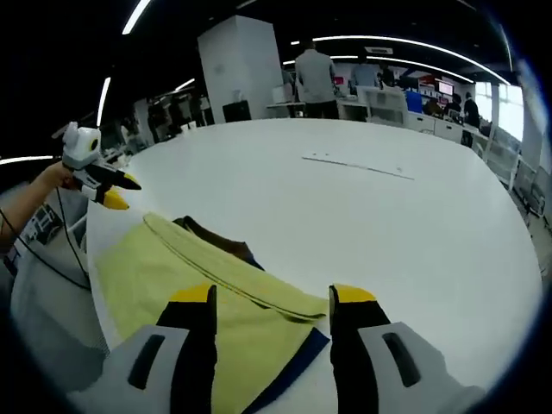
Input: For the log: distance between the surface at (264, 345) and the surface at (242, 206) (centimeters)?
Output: Around 24.0 cm.
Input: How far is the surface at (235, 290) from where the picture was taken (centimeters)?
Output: The depth is 17.7 cm.
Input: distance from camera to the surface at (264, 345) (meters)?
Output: 0.125 m, roughly.
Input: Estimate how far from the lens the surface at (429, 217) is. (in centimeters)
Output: Its depth is about 21.9 cm.
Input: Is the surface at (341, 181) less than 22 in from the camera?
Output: Yep.
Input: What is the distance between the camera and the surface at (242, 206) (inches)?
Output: Depth: 12.9 in.
